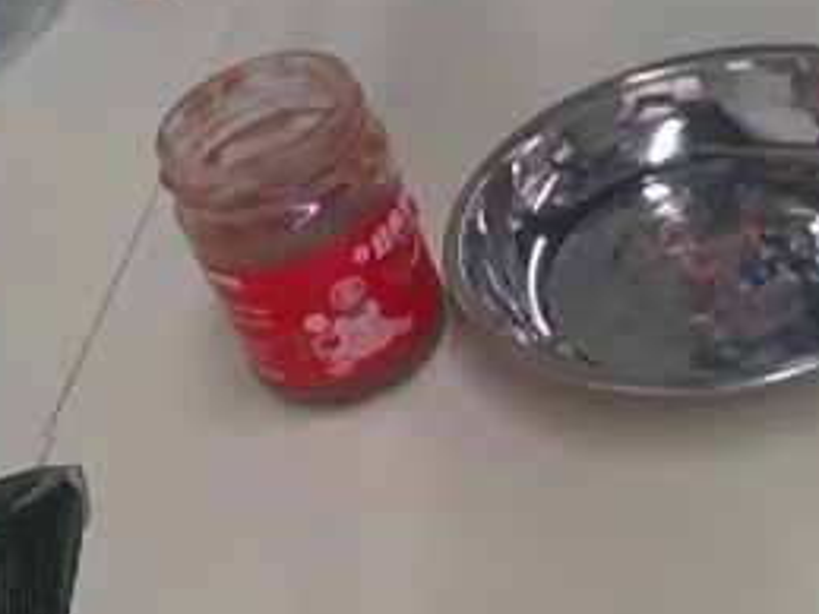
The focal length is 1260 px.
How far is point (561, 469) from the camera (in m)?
0.304
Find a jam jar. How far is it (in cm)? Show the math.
Position in the image: (301, 226)
Opposite edges: (235, 64), (371, 391)
Span in pixels = √((371 - 235)² + (391 - 64)²) = 354 px
Physical span ≈ 9.1 cm
Distance from the camera = focal length · physical span / span in pixels = 1260 · 9.1 / 354 = 32.4 cm
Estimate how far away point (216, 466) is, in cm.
34.4
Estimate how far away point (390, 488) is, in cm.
31.8
